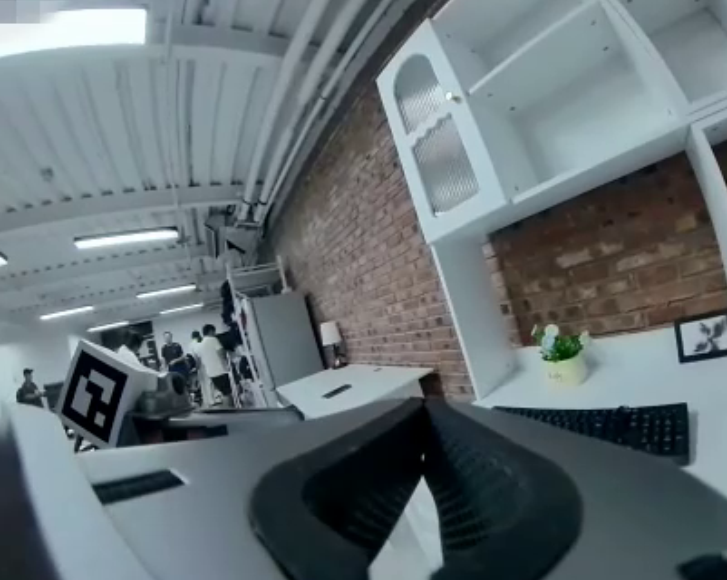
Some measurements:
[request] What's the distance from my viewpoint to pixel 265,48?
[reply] 1375 millimetres
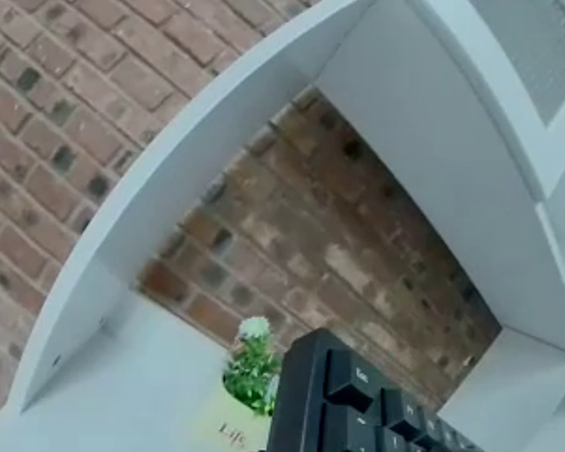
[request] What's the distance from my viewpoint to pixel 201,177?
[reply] 360 millimetres
